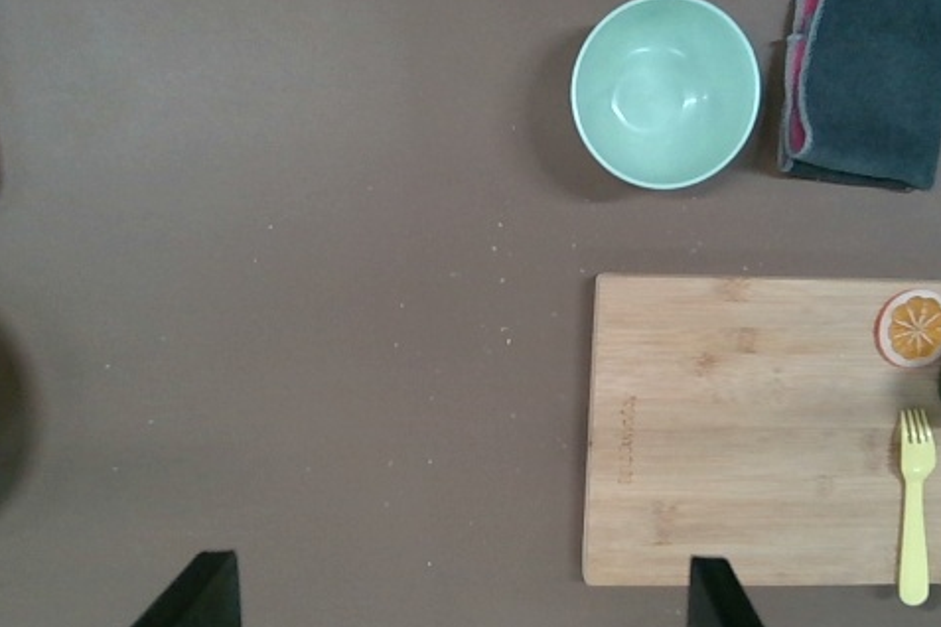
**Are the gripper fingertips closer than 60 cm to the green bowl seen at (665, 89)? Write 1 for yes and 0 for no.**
1

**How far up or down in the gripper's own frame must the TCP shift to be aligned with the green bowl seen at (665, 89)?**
up 15.9 cm

